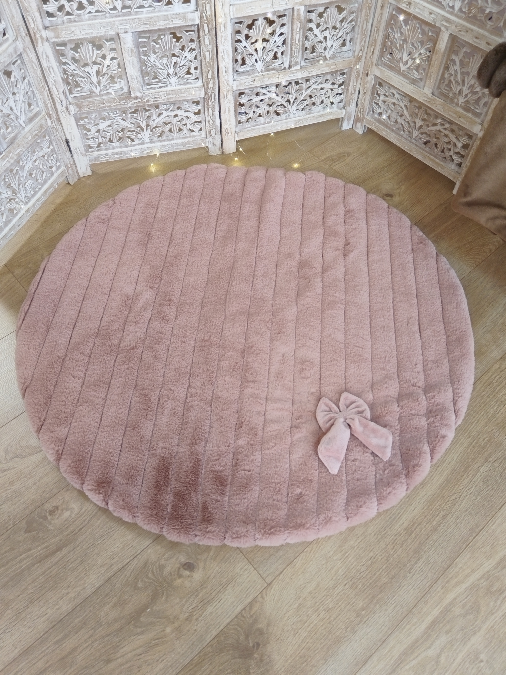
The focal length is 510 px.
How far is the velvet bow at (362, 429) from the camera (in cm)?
97.0
